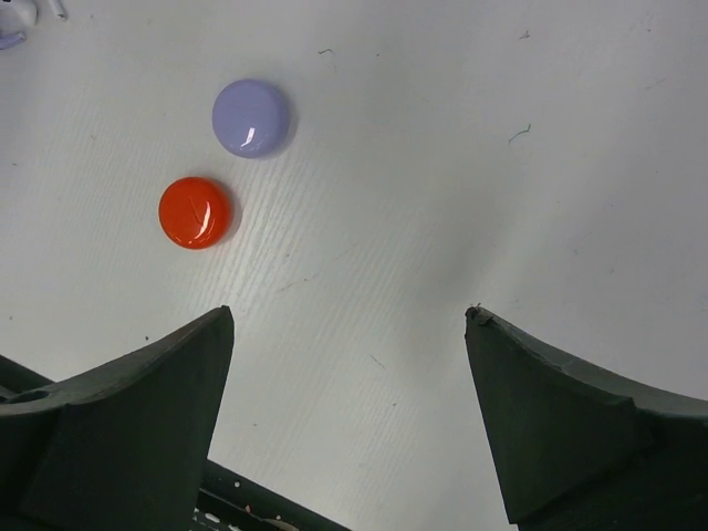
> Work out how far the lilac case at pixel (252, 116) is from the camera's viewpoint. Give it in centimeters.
27.8
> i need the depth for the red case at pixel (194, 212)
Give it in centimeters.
28.7
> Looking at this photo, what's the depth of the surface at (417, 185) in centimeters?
28.4
